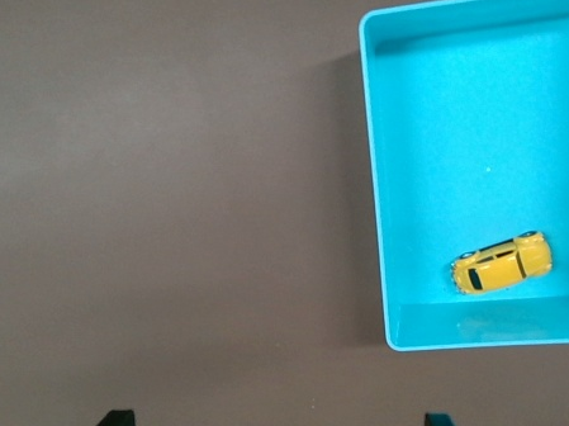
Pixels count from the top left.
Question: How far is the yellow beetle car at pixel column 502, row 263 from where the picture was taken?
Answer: About 51.0 centimetres

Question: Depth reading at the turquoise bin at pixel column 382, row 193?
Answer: About 49.2 centimetres

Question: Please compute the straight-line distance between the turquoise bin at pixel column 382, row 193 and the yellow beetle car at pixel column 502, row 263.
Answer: About 15.5 centimetres

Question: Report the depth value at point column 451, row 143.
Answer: About 53.2 centimetres

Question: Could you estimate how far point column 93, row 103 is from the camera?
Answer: About 61.0 centimetres

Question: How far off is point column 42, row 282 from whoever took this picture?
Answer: About 67.1 centimetres

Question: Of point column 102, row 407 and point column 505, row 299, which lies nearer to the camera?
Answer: Point column 505, row 299

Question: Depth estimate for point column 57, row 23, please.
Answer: About 60.1 centimetres

